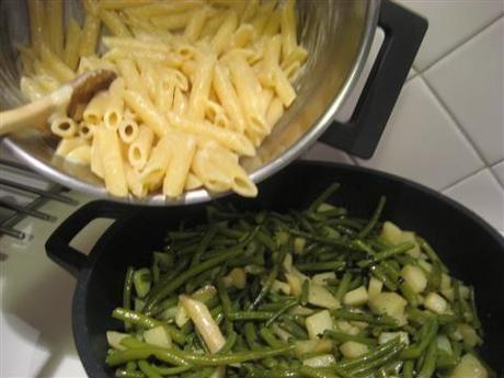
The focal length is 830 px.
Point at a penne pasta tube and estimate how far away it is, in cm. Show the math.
Pixel: (214, 134)
Opposite edges: (168, 116), (254, 149)
Size in the image = sqrt((254 - 168)^2 + (149 - 116)^2) = 92 px
Real size ≈ 6.1 cm
Distance from the camera = focal length * real size / size in the image = 830 * 6.1 / 92 = 55.0 cm
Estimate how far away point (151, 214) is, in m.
0.63
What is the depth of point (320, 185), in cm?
66.5
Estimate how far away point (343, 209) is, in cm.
67.0
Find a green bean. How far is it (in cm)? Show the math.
Pixel: (186, 277)
Opposite edges: (144, 309), (240, 248)
Size in the image = sqrt((240 - 144)^2 + (309 - 248)^2) = 114 px
Real size ≈ 8.4 cm
Distance from the camera = focal length * real size / size in the image = 830 * 8.4 / 114 = 61.2 cm
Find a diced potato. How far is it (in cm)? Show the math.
Pixel: (389, 305)
Opposite edges: (369, 298), (403, 311)
Size in the image = sqrt((403 - 369)^2 + (311 - 298)^2) = 36 px
Real size ≈ 2.7 cm
Distance from the camera = focal length * real size / size in the image = 830 * 2.7 / 36 = 62.2 cm
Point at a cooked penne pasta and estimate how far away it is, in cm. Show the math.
Pixel: (112, 162)
Opposite edges: (104, 127), (119, 196)
Size in the image = sqrt((119 - 104)^2 + (196 - 127)^2) = 71 px
Real size ≈ 4.4 cm
Distance from the camera = focal length * real size / size in the image = 830 * 4.4 / 71 = 51.4 cm
